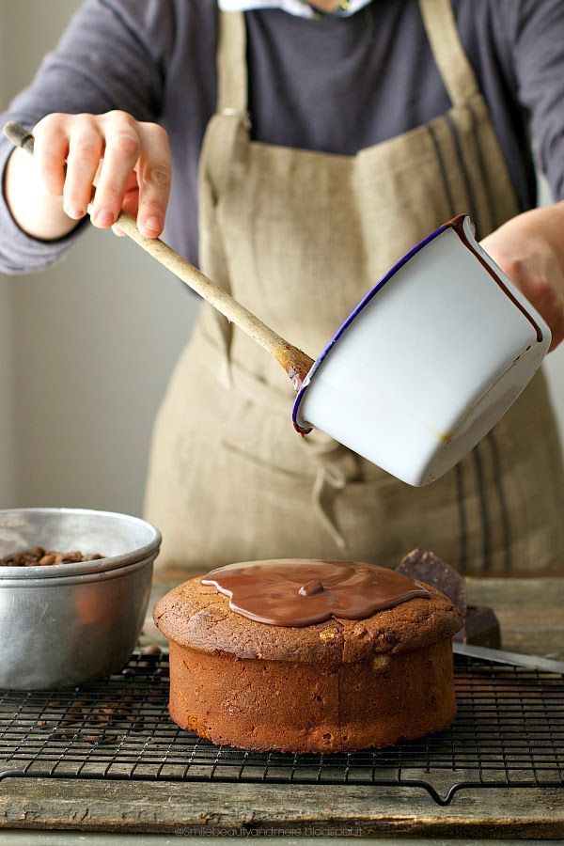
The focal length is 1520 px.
Please, the length of the blue rim of saucepan located at x=355, y=315 in inches? Just the number.

5.7

Longest side of the round brown cake — how long in inches? Just the number.

6.8

Which of these is closer to the viewer: the blue rim of saucepan located at x=355, y=315 or the chocolate chunk located at x=435, y=575?

blue rim of saucepan

